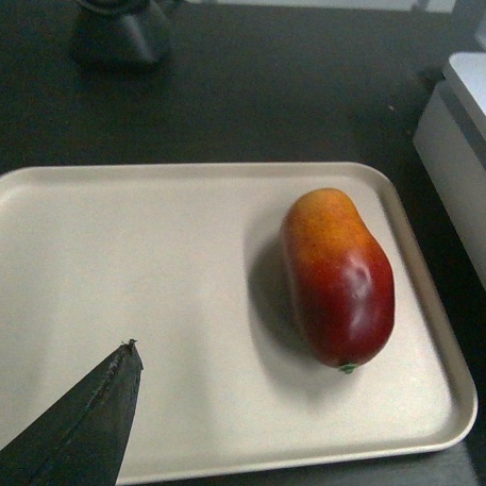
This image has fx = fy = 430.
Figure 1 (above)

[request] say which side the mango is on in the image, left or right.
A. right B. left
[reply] A.
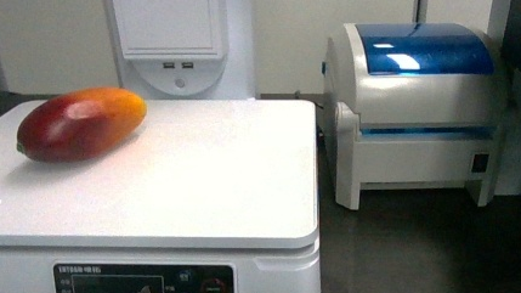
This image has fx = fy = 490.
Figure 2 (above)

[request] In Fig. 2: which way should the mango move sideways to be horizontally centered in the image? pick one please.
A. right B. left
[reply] A.
